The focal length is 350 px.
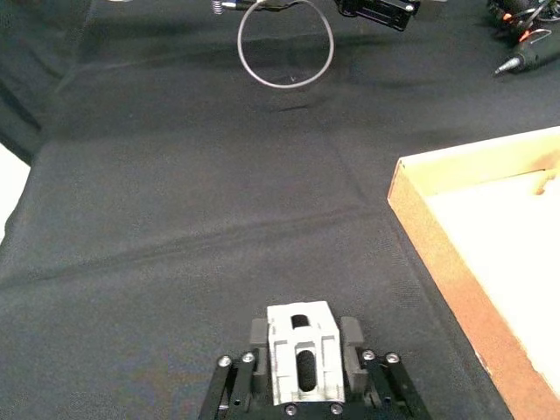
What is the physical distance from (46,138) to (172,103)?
11.5 cm

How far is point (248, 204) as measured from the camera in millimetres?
253

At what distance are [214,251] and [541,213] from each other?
231 mm

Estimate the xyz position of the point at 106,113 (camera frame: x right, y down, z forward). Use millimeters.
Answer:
(-164, -93, 325)

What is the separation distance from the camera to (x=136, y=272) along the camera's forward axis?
219 mm

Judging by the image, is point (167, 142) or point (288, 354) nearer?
point (288, 354)

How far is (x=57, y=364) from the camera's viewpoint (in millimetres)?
185

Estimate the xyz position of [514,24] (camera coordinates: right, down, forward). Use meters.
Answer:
(0.258, -0.205, 0.374)

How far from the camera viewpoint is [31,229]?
0.795ft

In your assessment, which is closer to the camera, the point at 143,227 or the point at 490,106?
the point at 143,227

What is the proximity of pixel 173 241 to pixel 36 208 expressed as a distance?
11.3cm

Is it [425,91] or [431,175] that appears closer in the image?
[431,175]

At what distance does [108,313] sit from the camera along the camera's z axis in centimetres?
20.2

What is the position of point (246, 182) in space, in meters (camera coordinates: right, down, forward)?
(-0.025, -0.022, 0.266)

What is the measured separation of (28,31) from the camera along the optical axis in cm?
76.8

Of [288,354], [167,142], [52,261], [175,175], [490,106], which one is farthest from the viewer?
[490,106]

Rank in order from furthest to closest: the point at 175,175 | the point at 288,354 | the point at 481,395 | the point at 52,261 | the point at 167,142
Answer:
1. the point at 167,142
2. the point at 175,175
3. the point at 52,261
4. the point at 481,395
5. the point at 288,354

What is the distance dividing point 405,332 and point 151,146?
0.241 metres

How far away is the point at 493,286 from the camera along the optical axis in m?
0.210

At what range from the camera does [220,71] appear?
0.368 metres

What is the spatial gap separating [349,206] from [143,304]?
151 millimetres

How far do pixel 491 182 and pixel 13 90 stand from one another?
41.94 inches

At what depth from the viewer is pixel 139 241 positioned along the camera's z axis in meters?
0.234
